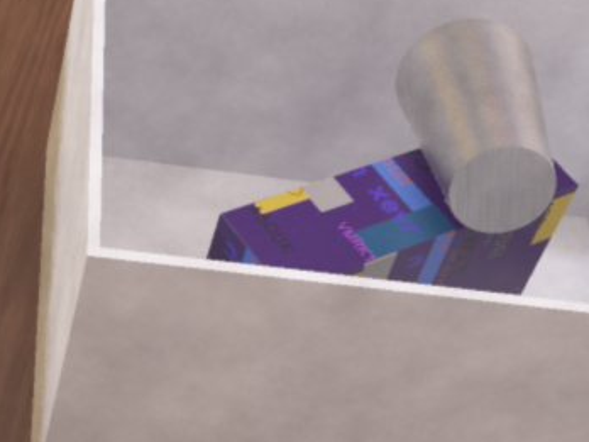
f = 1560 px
The cup near column 479, row 122 or point column 295, row 70: which one is farther away from the camera?

Point column 295, row 70

How far does point column 66, row 165 lie from the point of view of this shot in centimetres? Round it.

88 cm

is point column 473, row 56 nearer to camera compared to point column 173, row 324
True or false?

False

